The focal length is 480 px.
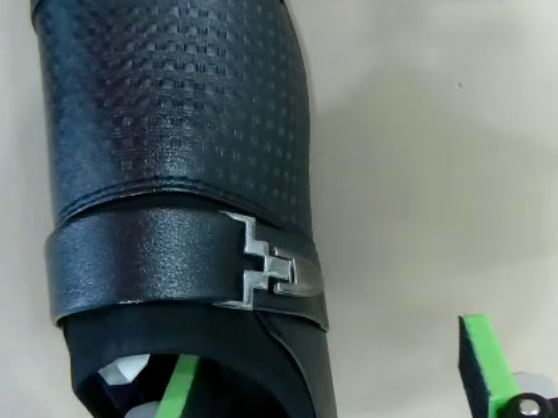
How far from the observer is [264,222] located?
0.404 feet

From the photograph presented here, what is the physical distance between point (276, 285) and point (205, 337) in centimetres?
2.4

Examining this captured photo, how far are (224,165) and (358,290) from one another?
0.11 metres

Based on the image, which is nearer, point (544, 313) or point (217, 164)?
point (217, 164)

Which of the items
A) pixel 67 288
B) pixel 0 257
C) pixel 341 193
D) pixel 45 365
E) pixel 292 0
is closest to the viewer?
pixel 67 288

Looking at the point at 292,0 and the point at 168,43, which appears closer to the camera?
the point at 168,43

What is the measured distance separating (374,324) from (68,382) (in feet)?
0.56

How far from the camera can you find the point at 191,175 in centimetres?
11.5

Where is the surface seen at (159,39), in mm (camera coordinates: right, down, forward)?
(-32, -44, 120)

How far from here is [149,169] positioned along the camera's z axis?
0.370 feet

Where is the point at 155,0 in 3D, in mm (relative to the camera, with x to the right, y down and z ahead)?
(-35, -57, 121)

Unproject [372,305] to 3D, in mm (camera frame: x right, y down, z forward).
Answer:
(41, 43, 209)

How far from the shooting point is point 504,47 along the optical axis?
16.5 centimetres

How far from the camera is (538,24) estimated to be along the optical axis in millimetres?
160

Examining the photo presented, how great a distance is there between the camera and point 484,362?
10.7 centimetres

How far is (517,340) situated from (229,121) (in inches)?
7.10

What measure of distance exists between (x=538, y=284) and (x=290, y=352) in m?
0.14

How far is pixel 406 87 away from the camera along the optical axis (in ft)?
0.57

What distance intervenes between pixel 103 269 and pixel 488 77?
0.15 m

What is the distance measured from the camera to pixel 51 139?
0.419 ft

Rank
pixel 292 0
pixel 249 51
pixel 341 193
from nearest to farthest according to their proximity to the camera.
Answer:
pixel 249 51, pixel 292 0, pixel 341 193

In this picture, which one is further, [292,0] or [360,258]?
[360,258]

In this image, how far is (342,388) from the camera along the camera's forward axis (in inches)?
8.97
